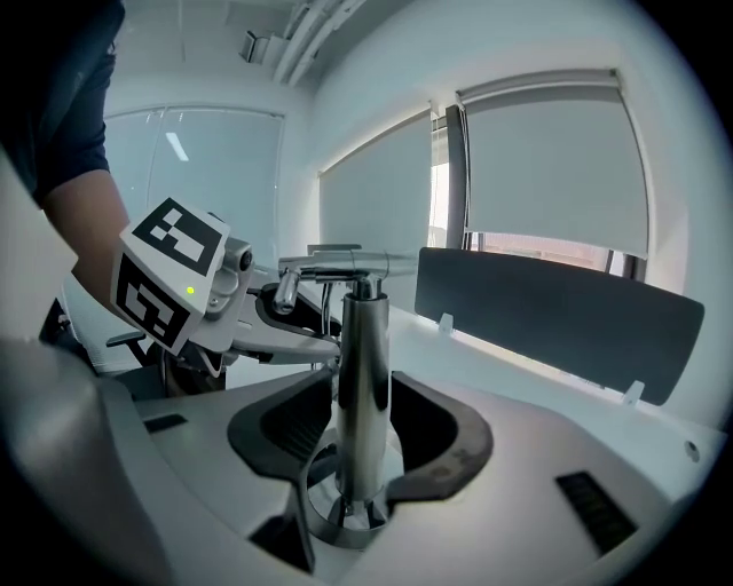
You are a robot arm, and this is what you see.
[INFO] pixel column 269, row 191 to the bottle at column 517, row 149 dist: Not in this picture
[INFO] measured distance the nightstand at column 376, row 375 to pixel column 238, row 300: Nightstand not visible
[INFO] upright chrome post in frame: YES
